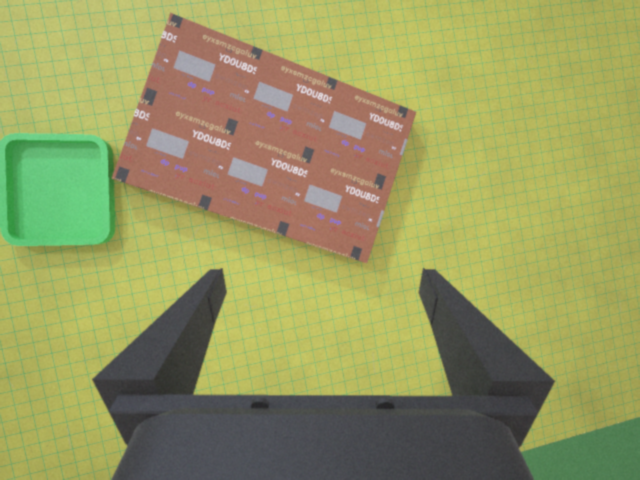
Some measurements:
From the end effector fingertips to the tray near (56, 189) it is 0.28 m.
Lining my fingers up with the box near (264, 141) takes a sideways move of 0.05 m to the left.
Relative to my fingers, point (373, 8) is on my right.
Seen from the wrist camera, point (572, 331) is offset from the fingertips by 0.27 m to the right.
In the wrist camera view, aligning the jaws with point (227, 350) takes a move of 0.09 m to the left and 0.16 m down.
